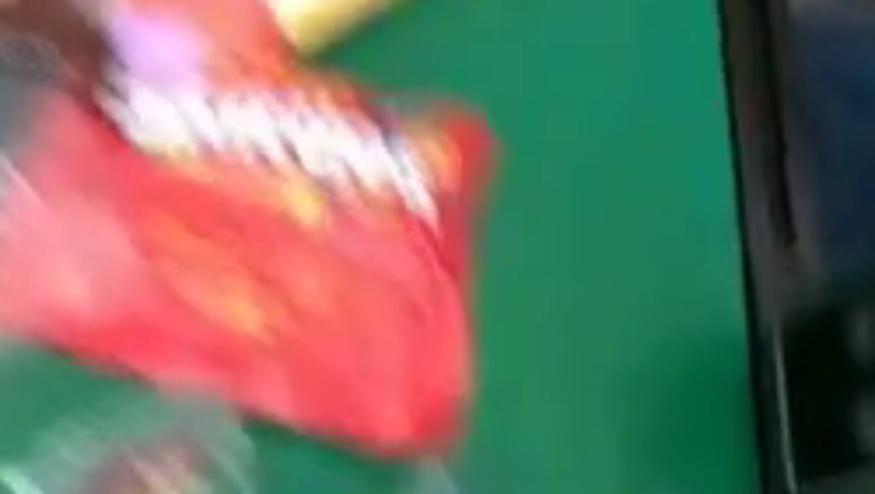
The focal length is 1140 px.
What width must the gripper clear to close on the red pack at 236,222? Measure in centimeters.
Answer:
8.0
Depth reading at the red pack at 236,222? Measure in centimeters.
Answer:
19.0
